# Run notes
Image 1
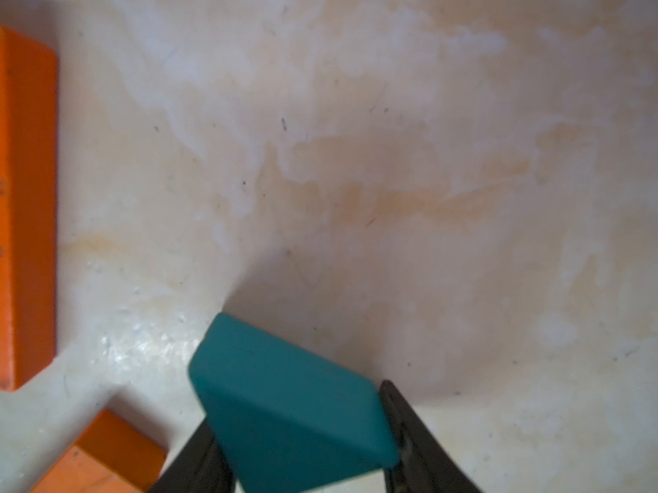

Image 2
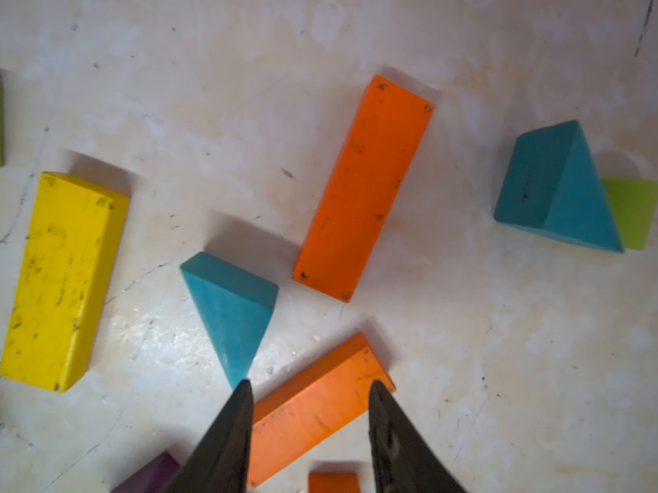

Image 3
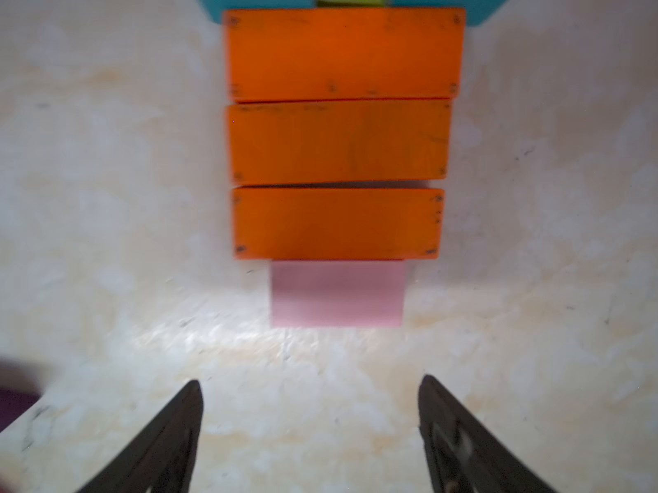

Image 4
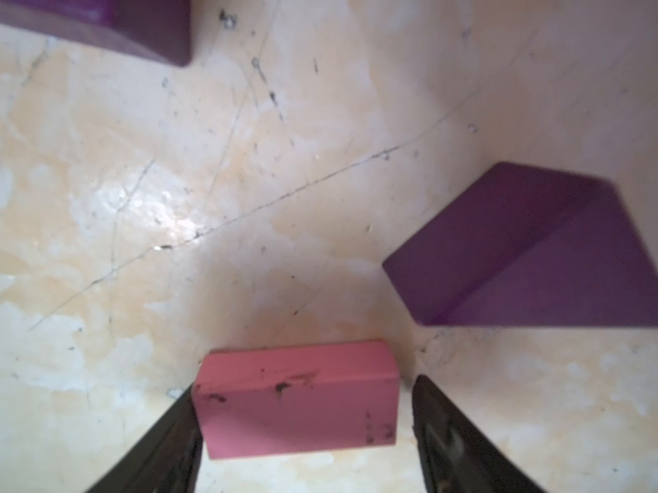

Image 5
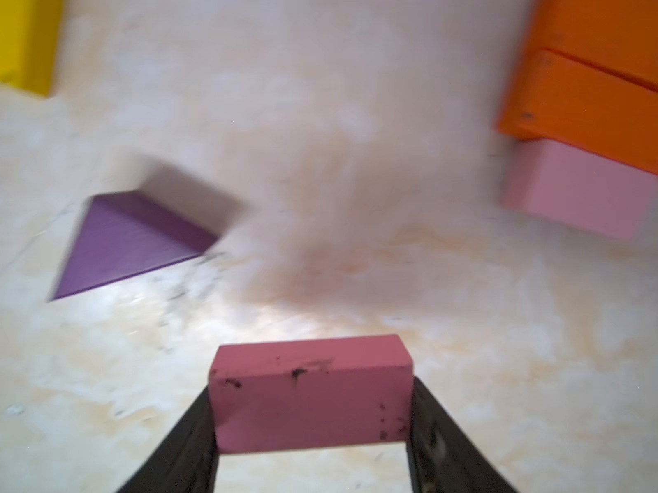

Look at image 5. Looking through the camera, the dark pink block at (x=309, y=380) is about eight centimetres away.
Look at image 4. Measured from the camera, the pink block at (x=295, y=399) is eight centimetres away.
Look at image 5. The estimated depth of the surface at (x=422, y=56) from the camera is thirteen centimetres.
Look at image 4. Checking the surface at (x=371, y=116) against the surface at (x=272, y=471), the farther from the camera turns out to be the surface at (x=272, y=471).
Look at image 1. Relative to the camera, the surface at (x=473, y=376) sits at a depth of eleven centimetres.
